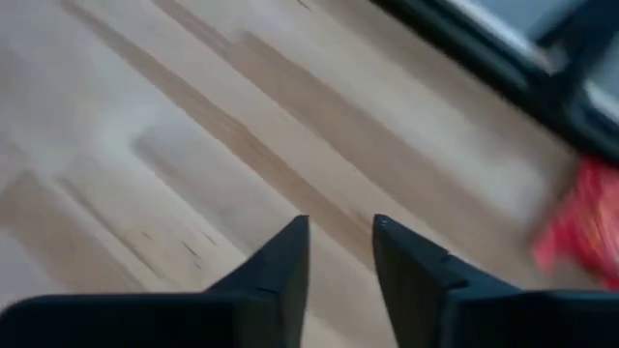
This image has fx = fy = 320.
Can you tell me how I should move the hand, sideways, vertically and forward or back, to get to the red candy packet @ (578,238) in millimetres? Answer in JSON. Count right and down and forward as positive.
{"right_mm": 142, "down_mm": 43, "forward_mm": 61}

